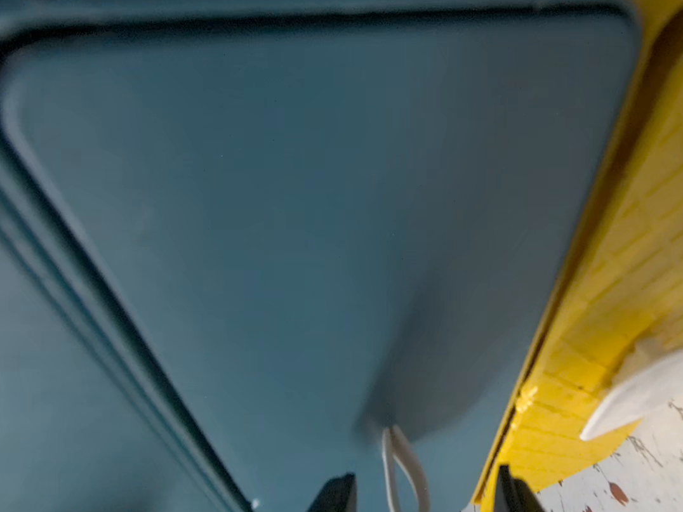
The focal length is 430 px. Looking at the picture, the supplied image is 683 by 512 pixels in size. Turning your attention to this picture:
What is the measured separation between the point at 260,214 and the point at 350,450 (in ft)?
0.217

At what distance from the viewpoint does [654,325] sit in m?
0.098

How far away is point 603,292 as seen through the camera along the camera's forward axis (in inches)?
3.16

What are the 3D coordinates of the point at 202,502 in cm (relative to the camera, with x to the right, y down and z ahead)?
(-2.9, 5.0, 10.0)

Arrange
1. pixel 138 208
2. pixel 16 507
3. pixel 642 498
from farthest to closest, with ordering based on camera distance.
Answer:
pixel 642 498, pixel 16 507, pixel 138 208

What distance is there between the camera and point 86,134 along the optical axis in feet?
0.155

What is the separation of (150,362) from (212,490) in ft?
0.138

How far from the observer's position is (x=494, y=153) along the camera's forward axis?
5.7 cm

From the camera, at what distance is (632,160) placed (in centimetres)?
5.9

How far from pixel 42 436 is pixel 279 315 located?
0.039 meters

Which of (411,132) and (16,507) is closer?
(411,132)

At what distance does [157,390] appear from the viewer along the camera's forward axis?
0.239ft

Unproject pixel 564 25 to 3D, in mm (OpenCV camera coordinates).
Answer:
(27, -26, 47)

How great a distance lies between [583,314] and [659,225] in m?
0.023

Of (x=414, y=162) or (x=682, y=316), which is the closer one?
(x=414, y=162)

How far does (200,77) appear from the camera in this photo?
4.5 centimetres

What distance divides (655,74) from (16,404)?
0.098 meters

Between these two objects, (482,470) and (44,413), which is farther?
(482,470)

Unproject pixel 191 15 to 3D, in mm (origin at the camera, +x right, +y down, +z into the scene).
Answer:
(-13, -21, 43)

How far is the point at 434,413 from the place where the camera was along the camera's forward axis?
10.1 cm

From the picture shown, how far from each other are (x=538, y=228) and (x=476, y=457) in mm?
87

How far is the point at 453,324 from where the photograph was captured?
0.080 m

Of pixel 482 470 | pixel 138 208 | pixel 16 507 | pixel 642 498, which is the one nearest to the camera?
pixel 138 208
